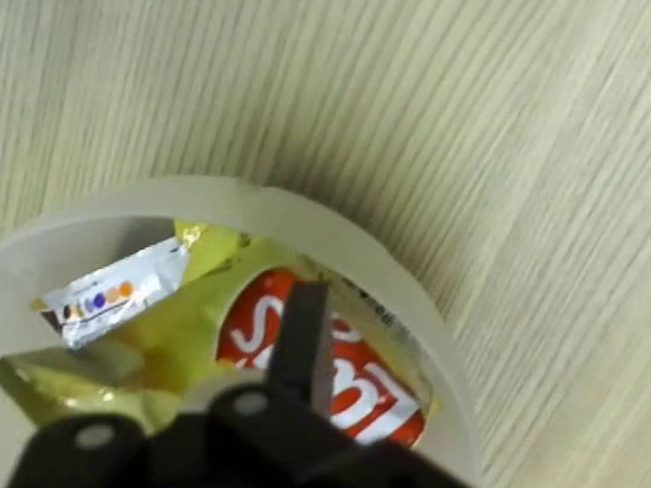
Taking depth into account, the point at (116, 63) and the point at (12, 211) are 3.4 inches apart.
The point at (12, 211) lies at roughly 15.1 inches from the camera.
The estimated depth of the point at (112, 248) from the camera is 13.6 inches.
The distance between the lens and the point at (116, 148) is 14.1 inches.
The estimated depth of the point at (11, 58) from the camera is 13.8 inches.
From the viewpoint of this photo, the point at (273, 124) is 13.4 inches away.
